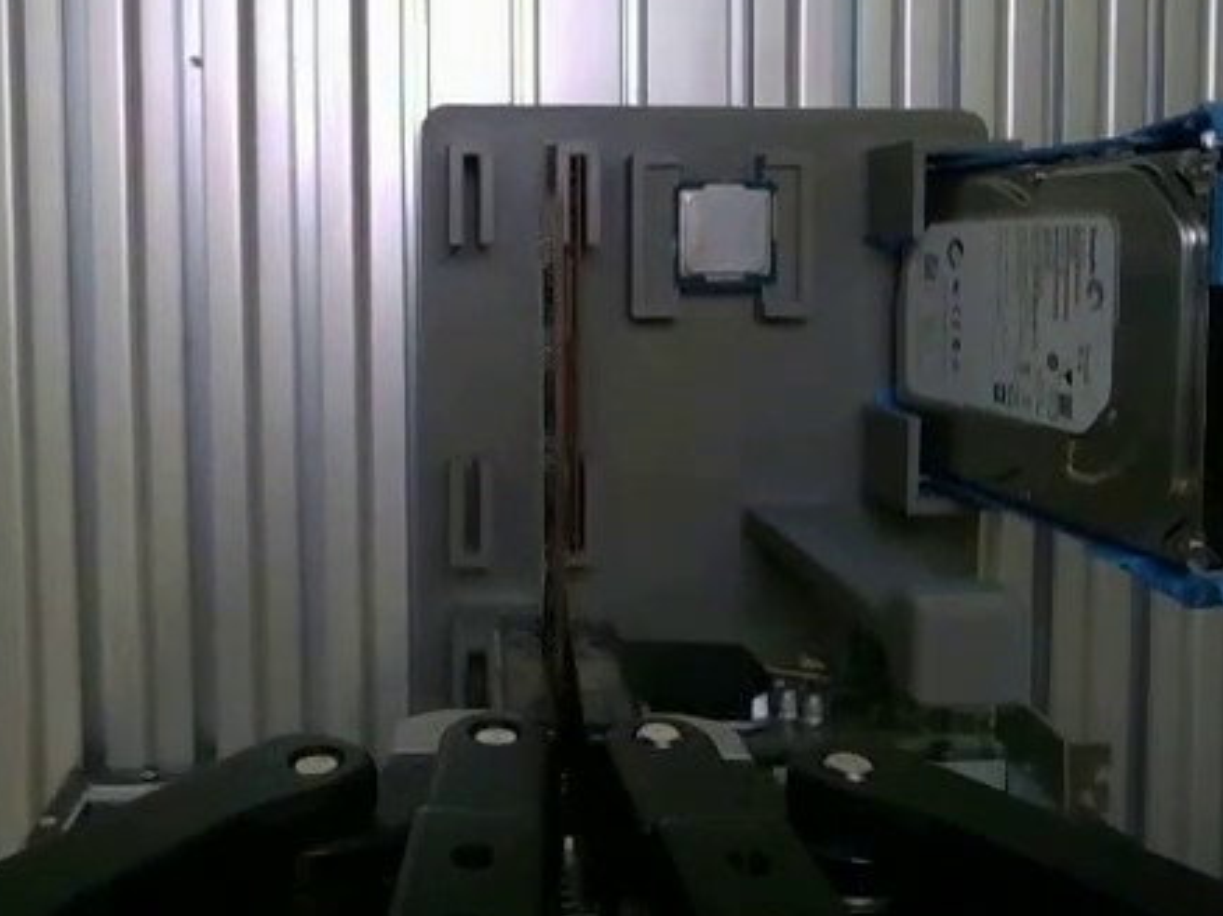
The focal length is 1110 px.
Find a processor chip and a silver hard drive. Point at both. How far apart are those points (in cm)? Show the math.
Processor chip: at (721, 233), depth ≈ 37.9 cm
Silver hard drive: at (1059, 356), depth ≈ 29.9 cm
Gap in the image plane ≈ 8.4 cm
Depth gap = 37.9 - 29.9 = 8.0 cm
Total distance = √(gap in the image plane² + depth gap²) = √(8.4² + 8.0²) = 11.6 cm
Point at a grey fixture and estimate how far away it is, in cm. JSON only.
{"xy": [668, 439], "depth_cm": 39.3}
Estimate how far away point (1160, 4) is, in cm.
40.5
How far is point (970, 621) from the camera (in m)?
0.263
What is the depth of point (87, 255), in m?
0.387
